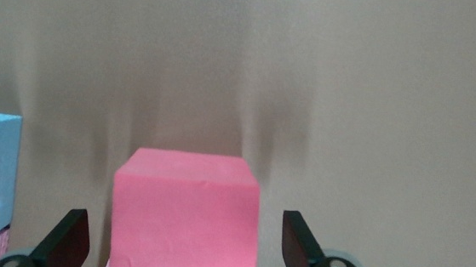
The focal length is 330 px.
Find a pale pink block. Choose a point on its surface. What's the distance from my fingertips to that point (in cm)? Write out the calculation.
Where the fingertips would meet: at (185, 229), depth ≈ 16.4 cm
Pale pink block: at (185, 230), depth ≈ 12.4 cm
Ahead = object depth - fingertip depth = 12.4 - 16.4 = -4.0 cm
Right of the fingertips ≈ 0.2 cm
Down from the fingertips ≈ -1.5 cm
Straight-line distance = sqrt(ahead^2 + right^2 + down^2) = sqrt((-4.0)^2 + 0.2^2 + (-1.5)^2) = 4.3 cm
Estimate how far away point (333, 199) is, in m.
0.191
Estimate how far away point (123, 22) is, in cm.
18.5
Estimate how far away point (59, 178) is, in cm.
18.7
